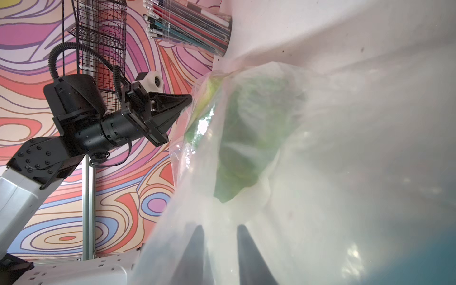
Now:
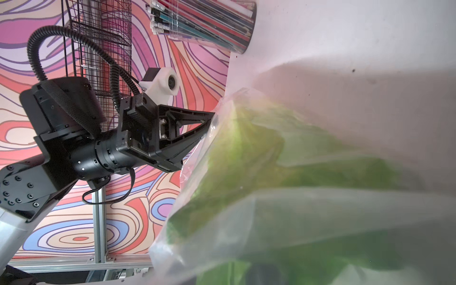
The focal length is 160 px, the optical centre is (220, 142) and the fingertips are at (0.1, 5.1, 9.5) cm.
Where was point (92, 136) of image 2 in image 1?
[98, 115]
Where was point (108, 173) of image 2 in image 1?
[109, 146]
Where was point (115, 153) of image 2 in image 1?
[117, 125]
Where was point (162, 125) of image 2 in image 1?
[152, 104]
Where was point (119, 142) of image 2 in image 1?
[124, 108]
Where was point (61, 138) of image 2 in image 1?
[73, 120]
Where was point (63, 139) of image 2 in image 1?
[74, 120]
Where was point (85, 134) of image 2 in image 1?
[91, 116]
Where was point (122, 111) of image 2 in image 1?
[124, 93]
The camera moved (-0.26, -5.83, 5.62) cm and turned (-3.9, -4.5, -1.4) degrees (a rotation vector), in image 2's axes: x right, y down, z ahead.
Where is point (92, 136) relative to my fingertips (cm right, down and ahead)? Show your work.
Match in image 1: (98, 115)
Lens distortion: small
Without the rotation = (98, 115) rotated by (3.9, 4.5, 1.4) degrees = (116, 103)
Disparity in y = 103 - 136 = -33 px
Pixels from centre = 103 - 142 = -39 px
Depth = (focal length * move down - pixels from centre * move ahead) / disparity = (160 * (-5.83) - (-39) * 5.62) / (-33) = (-932.8 - (-219.18)) / (-33) = -713.62 / (-33) = 21.6 cm
Right of the camera = (x - centre x) * depth / focal length = (92 - 220) * 21.6 / 160 = -17.3 cm
Down from the camera = (y - centre y) * depth / focal length = (136 - 142) * 21.6 / 160 = -0.8 cm
From the fingertips = (right, down, depth) - fingertips = (-17.3, -0.8, 21.6) - (0.1, 5.1, 9.5) = (-17.4, -5.9, 12.1) cm
Between the fingers? no
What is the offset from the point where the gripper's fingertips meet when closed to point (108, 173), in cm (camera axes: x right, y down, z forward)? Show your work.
Match in image 1: (109, 146)
Lens distortion: small
Without the rotation = (109, 146) rotated by (3.9, 4.5, 1.4) degrees = (127, 133)
Disparity in y = 133 - 173 = -40 px
Pixels from centre = 133 - 142 = -9 px
Depth = (focal length * move down - pixels from centre * move ahead) / disparity = (160 * (-5.83) - (-9) * 5.62) / (-40) = (-932.8 - (-50.58)) / (-40) = -882.22 / (-40) = 22.1 cm
Right of the camera ≈ -15.5 cm
Down from the camera ≈ 4.1 cm
From the fingertips = (right, down, depth) - fingertips = (-15.5, 4.1, 22.1) - (0.1, 5.1, 9.5) = (-15.6, -1.0, 12.6) cm
Between the fingers? no
